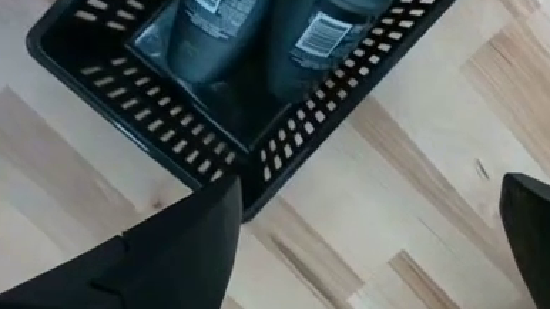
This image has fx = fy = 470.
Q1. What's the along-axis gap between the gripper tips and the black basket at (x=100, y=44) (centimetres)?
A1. 11.0

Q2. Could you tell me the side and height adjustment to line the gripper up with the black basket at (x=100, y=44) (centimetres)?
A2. left 11.7, then up 1.5

